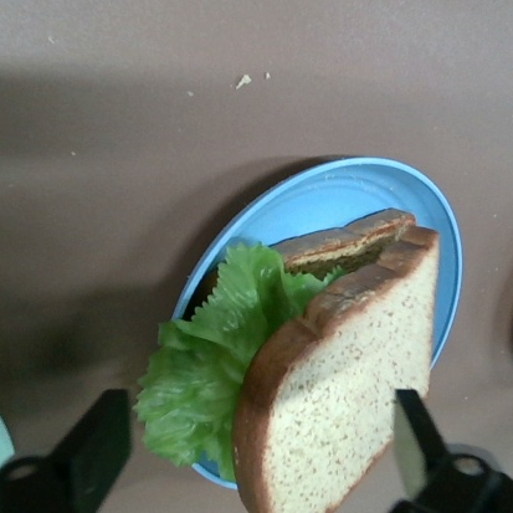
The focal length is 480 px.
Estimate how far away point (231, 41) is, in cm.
21.2
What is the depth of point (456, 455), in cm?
11.3
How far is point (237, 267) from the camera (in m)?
0.221
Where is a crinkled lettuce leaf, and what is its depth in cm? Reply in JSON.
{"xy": [204, 364], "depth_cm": 21.6}
